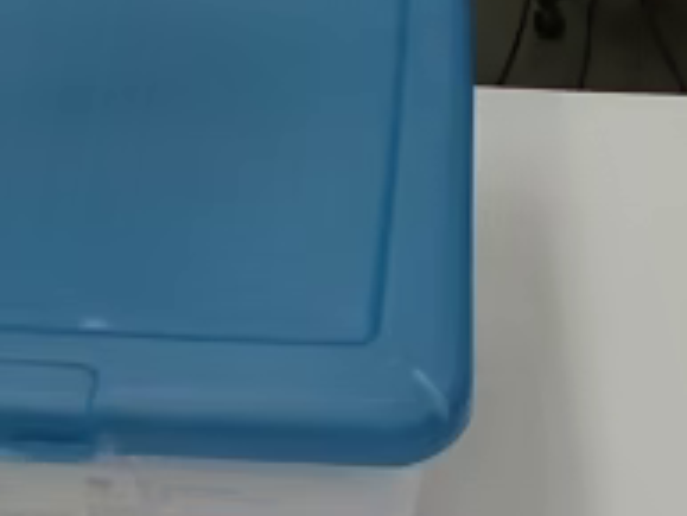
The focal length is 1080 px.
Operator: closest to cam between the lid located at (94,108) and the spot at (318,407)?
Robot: spot at (318,407)
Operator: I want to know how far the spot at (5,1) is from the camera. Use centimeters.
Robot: 39.2
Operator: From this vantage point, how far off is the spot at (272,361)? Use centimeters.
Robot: 26.7
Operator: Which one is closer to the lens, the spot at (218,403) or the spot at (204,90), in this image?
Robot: spot at (218,403)
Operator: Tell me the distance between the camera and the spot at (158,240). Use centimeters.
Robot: 30.1
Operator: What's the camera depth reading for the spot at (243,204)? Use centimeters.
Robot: 31.0
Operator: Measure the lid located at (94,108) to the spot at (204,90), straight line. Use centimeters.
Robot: 3.6
